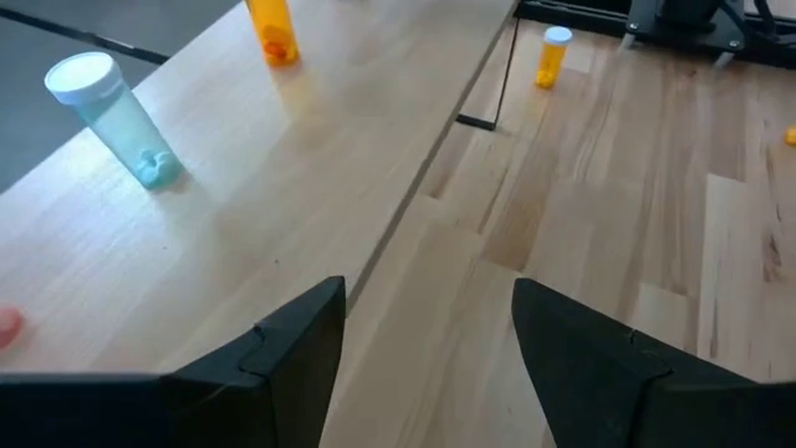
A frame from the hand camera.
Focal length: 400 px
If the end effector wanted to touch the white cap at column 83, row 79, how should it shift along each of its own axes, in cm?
Left 13.9 centimeters, up 5.7 centimeters and forward 7.6 centimeters.

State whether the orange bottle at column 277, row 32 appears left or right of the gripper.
Left.

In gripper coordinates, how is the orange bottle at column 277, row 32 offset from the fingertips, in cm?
Left 8.7 centimeters, up 8.4 centimeters and forward 17.7 centimeters.

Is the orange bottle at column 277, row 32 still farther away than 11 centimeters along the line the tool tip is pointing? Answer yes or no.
Yes.

